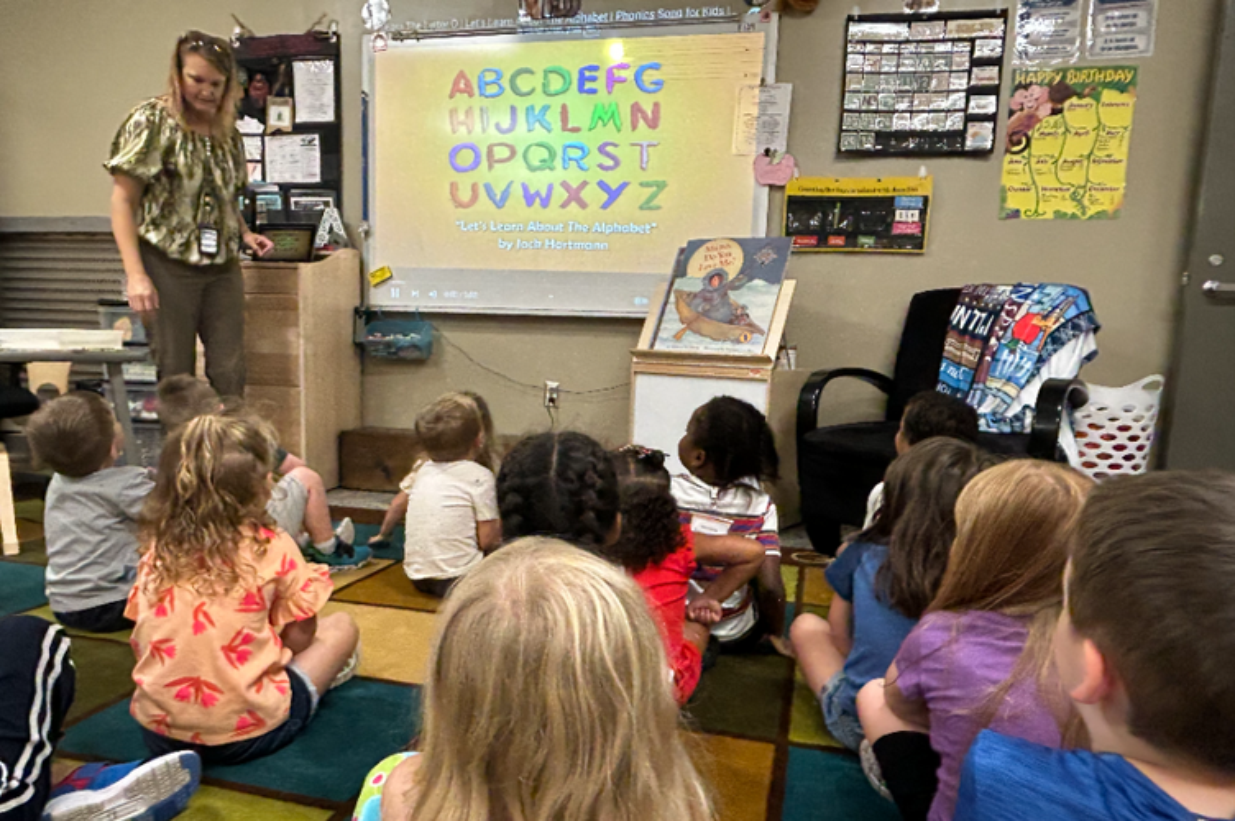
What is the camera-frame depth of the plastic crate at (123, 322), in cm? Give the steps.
Opposite edges: (99, 325), (144, 325)
Physical size across the view ≈ 19.0 cm
Size in pixels = 144 - 99 = 45 px
Focal length ≈ 810 px
Distance = focal length * physical size / size in pixels = 810 * 19.0 / 45 = 342.0 cm
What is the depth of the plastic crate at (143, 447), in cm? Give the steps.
Opposite edges: (145, 420), (145, 466)
Physical size across the view ≈ 19.0 cm
Size in pixels = 466 - 420 = 46 px
Distance = focal length * physical size / size in pixels = 810 * 19.0 / 46 = 334.6 cm
